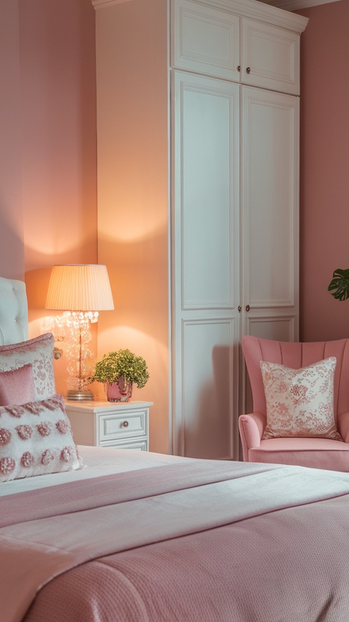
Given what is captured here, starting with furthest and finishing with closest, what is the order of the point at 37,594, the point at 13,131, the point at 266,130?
the point at 266,130 → the point at 13,131 → the point at 37,594

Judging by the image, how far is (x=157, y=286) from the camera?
473cm

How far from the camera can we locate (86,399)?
4.57 m

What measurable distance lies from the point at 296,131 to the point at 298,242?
0.64 metres

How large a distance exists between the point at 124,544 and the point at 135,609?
26 cm

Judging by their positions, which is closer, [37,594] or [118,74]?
[37,594]

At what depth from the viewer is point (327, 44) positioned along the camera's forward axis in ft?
17.8

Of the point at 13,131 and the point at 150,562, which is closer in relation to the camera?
the point at 150,562

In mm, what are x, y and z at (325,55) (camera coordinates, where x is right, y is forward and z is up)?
(865, 5427, 1464)

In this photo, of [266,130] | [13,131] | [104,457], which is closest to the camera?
[104,457]

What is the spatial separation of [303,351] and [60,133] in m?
1.73

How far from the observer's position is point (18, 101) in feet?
14.5

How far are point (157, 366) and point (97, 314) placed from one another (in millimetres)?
404

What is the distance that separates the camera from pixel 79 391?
15.0 ft

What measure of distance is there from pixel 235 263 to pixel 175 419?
951 millimetres

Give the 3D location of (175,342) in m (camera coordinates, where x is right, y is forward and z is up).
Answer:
(0.01, 4.73, -0.16)

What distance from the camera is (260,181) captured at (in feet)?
17.3

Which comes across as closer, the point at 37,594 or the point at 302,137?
the point at 37,594

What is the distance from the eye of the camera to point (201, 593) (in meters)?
2.13

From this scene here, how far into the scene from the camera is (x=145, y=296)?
4.79m

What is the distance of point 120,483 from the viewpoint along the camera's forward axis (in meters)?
2.93

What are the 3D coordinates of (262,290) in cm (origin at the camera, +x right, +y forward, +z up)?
(50, 528, 11)

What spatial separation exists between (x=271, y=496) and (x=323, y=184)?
9.88 ft
